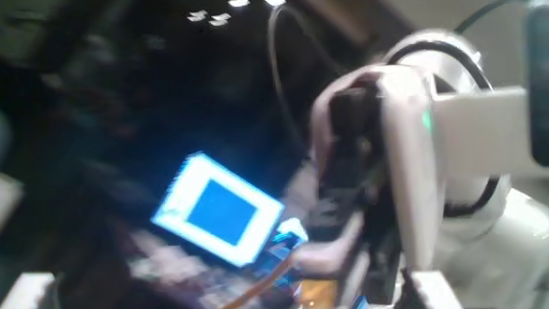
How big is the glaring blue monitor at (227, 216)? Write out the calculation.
Real span ≈ 48.2 cm
Opposite edges: (170, 184), (266, 238)
Apparent span = √((266 - 170)² + (238 - 184)²) = 110 px
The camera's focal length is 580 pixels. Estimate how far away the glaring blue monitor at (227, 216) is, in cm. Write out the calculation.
Depth = focal length · real span / apparent span = 580 · 48.2 / 110 = 254.1 cm
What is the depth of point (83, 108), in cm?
291.7
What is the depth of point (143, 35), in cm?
301.3
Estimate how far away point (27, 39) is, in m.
2.849
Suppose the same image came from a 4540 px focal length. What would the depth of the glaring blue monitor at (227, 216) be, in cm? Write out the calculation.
Depth = focal length · real span / apparent span = 4540 · 48.2 / 110 = 1989.3 cm
